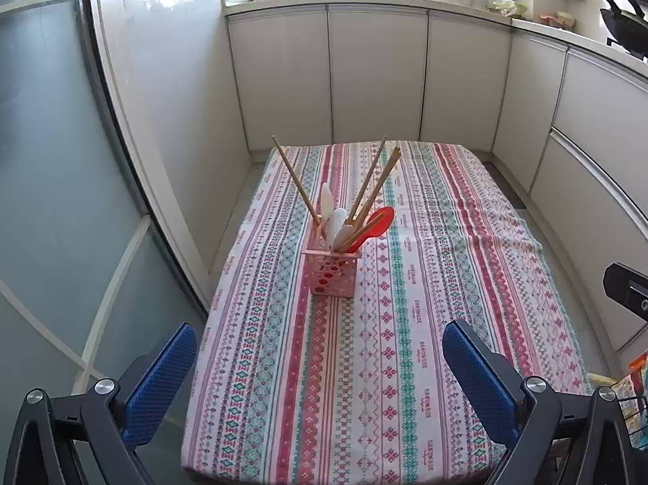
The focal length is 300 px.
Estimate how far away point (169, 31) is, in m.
0.56
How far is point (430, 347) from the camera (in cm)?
37.9
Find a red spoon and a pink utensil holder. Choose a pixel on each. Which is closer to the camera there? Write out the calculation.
Red spoon: pixel (379, 222), depth: about 33.9 cm
Pink utensil holder: pixel (331, 272), depth: about 41.2 cm
Comparison: 33.9 < 41.2
Answer: red spoon
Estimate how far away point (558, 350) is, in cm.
33.6
